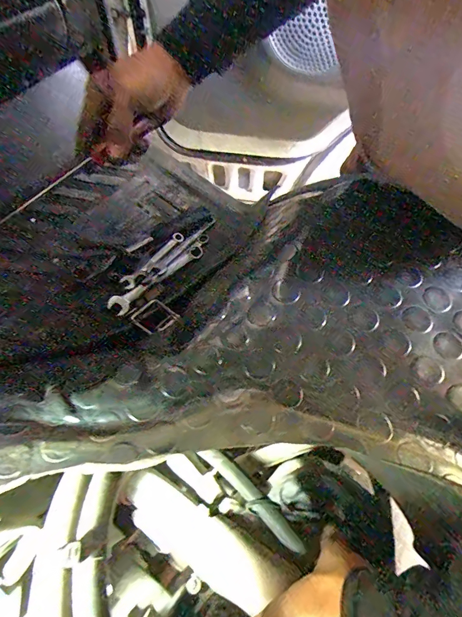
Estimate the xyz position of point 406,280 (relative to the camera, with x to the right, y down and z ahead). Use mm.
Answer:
(138, -22, 273)

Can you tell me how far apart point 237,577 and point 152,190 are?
571 mm

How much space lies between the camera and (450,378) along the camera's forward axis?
0.239m

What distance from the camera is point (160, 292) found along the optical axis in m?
0.514

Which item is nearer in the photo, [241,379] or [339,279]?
[241,379]

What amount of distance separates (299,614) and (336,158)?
0.832 meters

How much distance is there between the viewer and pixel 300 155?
742mm

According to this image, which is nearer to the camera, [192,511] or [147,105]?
[192,511]

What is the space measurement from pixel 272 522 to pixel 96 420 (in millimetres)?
213

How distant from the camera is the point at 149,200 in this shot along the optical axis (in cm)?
62.8

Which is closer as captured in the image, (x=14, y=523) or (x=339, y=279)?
(x=14, y=523)

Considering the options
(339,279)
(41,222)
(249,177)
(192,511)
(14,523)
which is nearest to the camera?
(14,523)

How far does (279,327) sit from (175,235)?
34.9 cm

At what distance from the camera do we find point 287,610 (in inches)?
9.94

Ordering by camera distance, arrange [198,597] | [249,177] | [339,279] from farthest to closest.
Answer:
[249,177]
[198,597]
[339,279]

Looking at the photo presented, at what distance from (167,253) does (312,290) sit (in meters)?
0.324

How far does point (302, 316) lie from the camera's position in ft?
0.868

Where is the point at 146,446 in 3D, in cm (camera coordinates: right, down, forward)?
(-5.4, 8.7, 22.0)

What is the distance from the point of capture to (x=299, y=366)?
0.817 feet

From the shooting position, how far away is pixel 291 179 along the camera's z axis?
85.8 cm

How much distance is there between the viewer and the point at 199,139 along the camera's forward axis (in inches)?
29.83

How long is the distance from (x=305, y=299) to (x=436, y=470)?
14.0 cm

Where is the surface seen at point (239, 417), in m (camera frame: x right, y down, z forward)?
(0.006, 0.073, 0.232)
